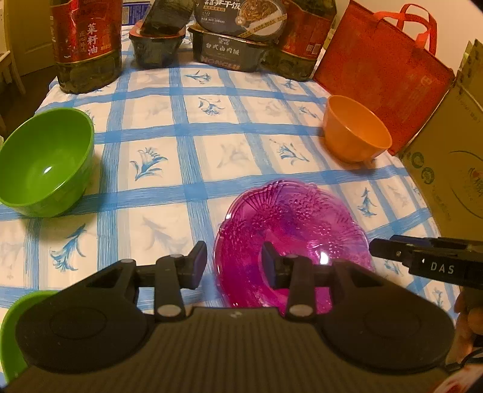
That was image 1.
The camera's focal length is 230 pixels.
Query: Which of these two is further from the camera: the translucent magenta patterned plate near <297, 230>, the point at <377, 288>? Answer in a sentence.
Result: Of the pair the translucent magenta patterned plate near <297, 230> and the point at <377, 288>, the one farther out is the translucent magenta patterned plate near <297, 230>.
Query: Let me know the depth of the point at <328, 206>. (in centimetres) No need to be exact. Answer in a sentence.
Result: The camera sees the point at <328, 206> at a depth of 27 centimeters.
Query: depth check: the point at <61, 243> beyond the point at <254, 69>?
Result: No.
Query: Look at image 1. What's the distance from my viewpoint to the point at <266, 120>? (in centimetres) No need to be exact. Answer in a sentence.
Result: Relative to the camera, the point at <266, 120> sits at a depth of 40 centimeters.
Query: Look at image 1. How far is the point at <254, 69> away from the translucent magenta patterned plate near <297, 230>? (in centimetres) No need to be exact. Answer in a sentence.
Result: The straight-line distance between the point at <254, 69> and the translucent magenta patterned plate near <297, 230> is 42 centimeters.
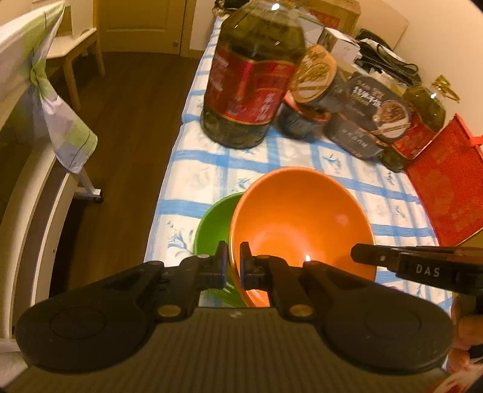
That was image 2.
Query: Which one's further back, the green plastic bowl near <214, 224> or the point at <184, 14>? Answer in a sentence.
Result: Of the green plastic bowl near <214, 224> and the point at <184, 14>, the more distant from the viewpoint is the point at <184, 14>.
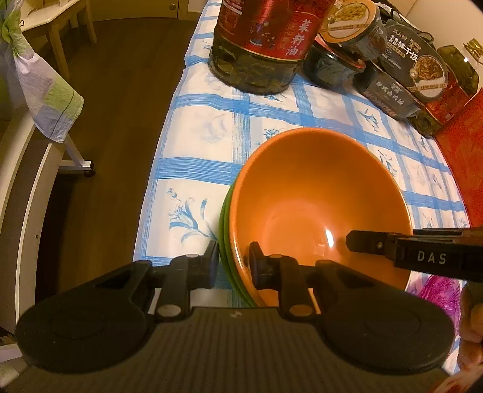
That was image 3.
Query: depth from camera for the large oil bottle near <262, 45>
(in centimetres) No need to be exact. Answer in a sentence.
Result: The distance from the camera to the large oil bottle near <262, 45> is 26 centimeters.
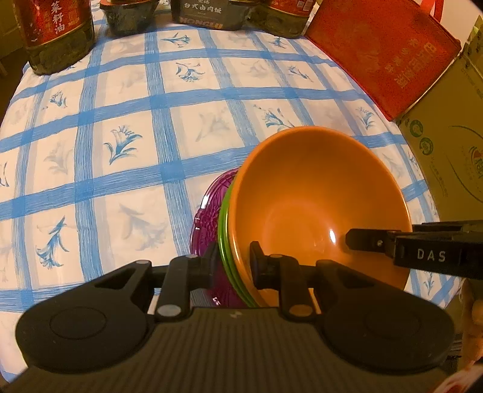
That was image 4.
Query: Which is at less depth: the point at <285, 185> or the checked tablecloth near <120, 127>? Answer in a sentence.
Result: Of the point at <285, 185> and the checked tablecloth near <120, 127>, the lower depth value goes to the point at <285, 185>.
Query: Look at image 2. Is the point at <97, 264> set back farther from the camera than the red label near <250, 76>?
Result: Yes.
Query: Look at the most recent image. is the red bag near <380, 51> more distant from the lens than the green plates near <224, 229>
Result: Yes.
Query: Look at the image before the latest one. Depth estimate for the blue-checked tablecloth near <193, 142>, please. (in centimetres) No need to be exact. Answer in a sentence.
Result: Relative to the camera, the blue-checked tablecloth near <193, 142> sits at a depth of 27 centimeters.
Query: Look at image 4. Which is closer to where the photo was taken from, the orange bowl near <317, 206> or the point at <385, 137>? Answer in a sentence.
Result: From the camera's viewpoint, the closer of the orange bowl near <317, 206> and the point at <385, 137> is the orange bowl near <317, 206>.
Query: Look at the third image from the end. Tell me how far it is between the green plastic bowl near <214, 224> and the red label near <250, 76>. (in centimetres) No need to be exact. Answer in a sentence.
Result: The green plastic bowl near <214, 224> and the red label near <250, 76> are 24 centimeters apart.
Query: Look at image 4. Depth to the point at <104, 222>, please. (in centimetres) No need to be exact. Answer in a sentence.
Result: Relative to the camera, the point at <104, 222> sits at a depth of 22 centimeters.
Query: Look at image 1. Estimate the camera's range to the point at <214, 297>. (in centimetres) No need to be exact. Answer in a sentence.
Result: The point at <214, 297> appears at a camera distance of 22 centimeters.
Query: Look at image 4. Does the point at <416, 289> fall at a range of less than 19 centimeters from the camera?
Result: No.
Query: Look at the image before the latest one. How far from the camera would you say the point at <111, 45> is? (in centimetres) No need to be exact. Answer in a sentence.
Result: The point at <111, 45> appears at a camera distance of 101 centimeters.
